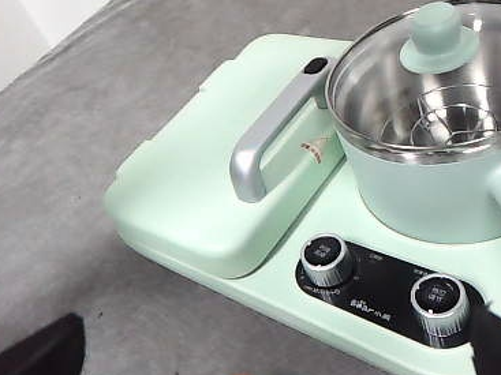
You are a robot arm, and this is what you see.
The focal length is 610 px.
> How far does the hand have to reach forward to get level with the lid at (455, 79)? In inches, please.
11.4
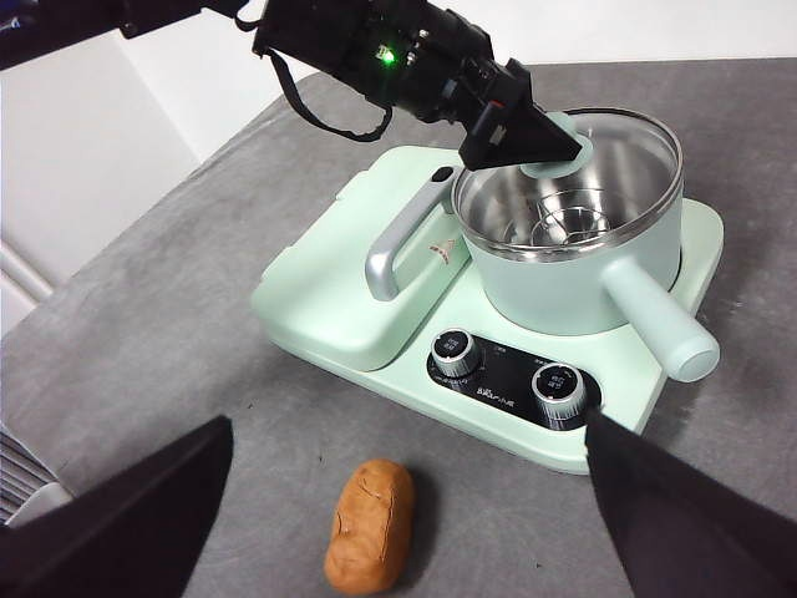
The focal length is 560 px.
> How far does the hand have to reach forward to get level with the potato at (371, 522)? In inches, please.
7.6
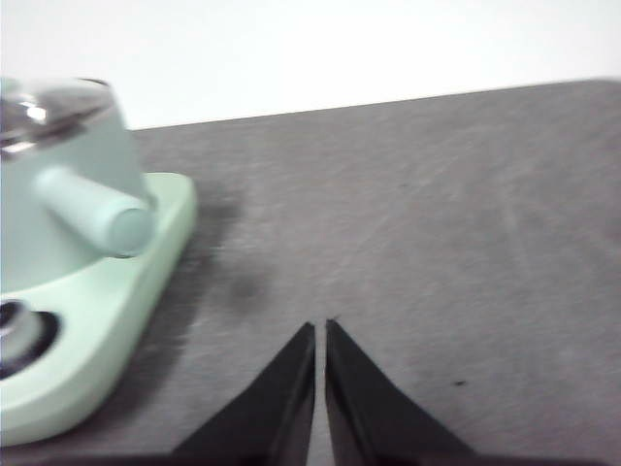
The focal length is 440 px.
> How far does the hand have to reach forward to get level with the lid at (40, 111)? In inches, please.
6.9
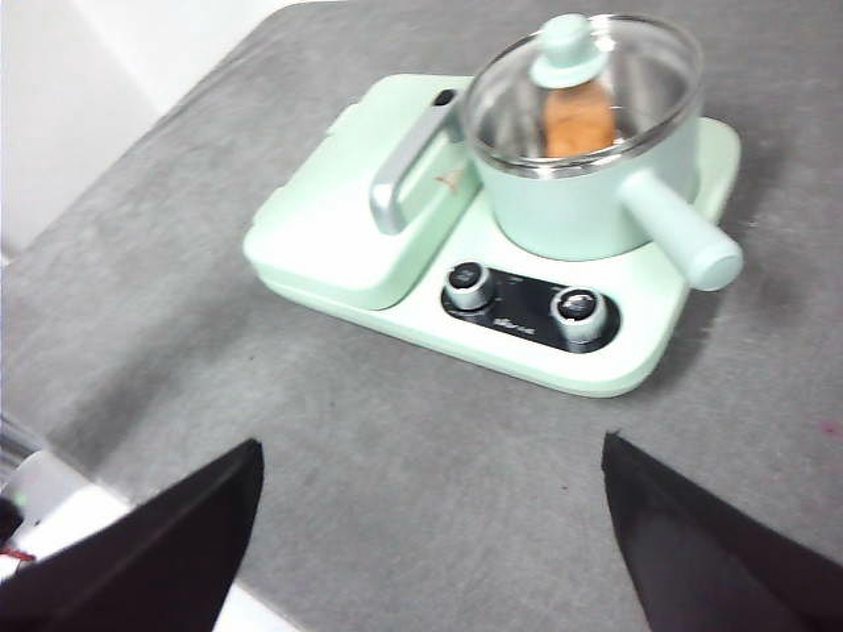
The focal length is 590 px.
> How far does the hand have to reach forward to get level with the knob at (469, 286)? In inches, please.
11.5
